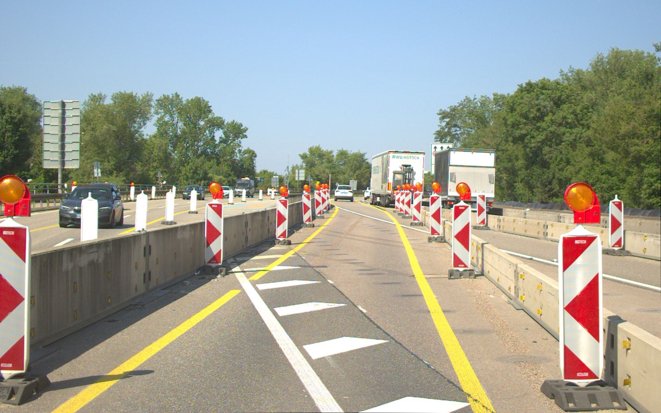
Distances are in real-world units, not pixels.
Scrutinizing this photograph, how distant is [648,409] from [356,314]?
6.88 m

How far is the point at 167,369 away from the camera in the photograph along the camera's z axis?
9797mm

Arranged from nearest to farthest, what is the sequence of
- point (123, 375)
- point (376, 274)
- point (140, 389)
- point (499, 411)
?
point (499, 411) < point (140, 389) < point (123, 375) < point (376, 274)

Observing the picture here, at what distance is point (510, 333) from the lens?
41.1 feet

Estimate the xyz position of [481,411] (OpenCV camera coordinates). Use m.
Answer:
(1.06, 1.45, 8.22)

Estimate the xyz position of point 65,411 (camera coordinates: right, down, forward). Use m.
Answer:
(-1.79, 1.42, 8.03)

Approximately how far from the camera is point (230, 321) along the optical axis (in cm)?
1332

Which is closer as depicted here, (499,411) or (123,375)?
(499,411)

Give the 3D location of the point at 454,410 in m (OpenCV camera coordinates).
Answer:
(0.88, 1.45, 8.27)

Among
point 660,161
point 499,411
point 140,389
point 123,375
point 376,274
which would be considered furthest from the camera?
point 660,161

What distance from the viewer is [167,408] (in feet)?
26.6

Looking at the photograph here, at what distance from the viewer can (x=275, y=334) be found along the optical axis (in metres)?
12.3

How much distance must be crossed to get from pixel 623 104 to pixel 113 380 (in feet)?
217

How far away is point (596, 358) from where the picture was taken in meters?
8.26

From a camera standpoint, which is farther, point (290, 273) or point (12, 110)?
point (12, 110)

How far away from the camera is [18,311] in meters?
8.32

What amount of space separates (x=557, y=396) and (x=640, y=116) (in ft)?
202

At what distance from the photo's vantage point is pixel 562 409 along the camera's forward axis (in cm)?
829

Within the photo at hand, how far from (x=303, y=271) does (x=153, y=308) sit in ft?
23.4

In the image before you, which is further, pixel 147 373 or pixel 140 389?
pixel 147 373

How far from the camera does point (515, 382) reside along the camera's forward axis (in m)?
9.46

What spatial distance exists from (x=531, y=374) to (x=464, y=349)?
1486 millimetres

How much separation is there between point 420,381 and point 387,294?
24.7 ft
